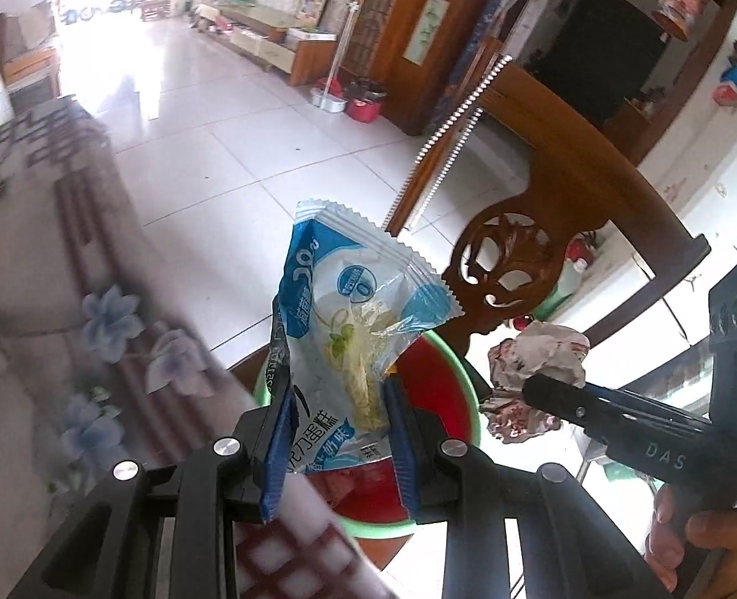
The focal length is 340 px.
Query: What depth would a depth sensor at the camera report for point (x=460, y=153)? [inches]
Result: From where the picture was taken, point (x=460, y=153) is about 84.4in away.
Query: How much farther away does point (x=292, y=365) sit than point (x=198, y=483)? [inches]
Result: From the camera, point (x=292, y=365) is more distant than point (x=198, y=483) by 1.9in.
Query: Which is closer: point (x=425, y=130), point (x=475, y=102)?
Result: Looking at point (x=425, y=130) and point (x=475, y=102), the camera sits closer to point (x=475, y=102).
Query: Under 6in from the camera, point (x=387, y=343)? Yes or no?
Result: yes
Query: Please report the distance between the lens and point (x=577, y=100). [inches]
Result: From the viewpoint of this photo, point (x=577, y=100) is 94.0in away.
